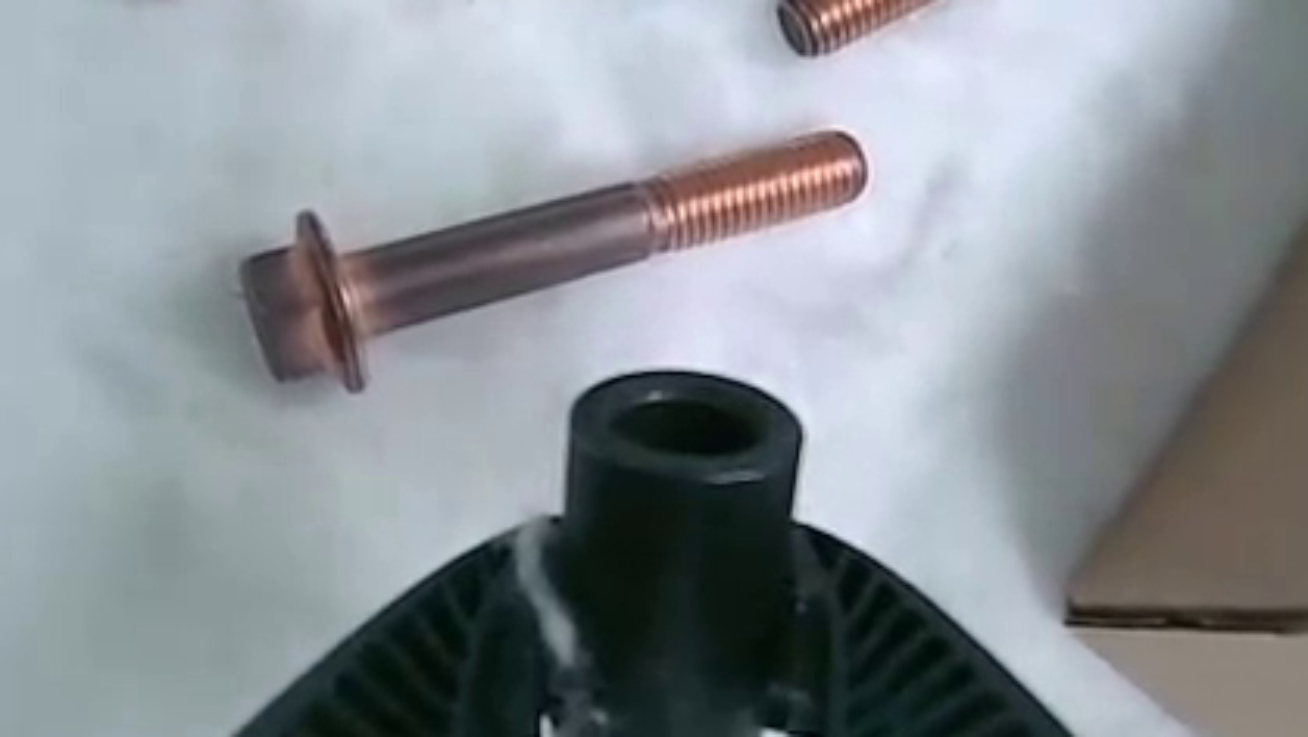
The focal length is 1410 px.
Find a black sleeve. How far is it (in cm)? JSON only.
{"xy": [682, 516], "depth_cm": 10.9}
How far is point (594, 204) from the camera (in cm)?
16.5
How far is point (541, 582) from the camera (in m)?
0.118
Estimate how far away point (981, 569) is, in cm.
17.8
